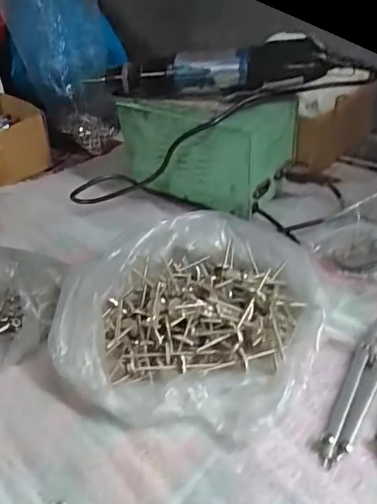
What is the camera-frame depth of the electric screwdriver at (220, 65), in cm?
50.4
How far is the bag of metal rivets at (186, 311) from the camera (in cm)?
38.0
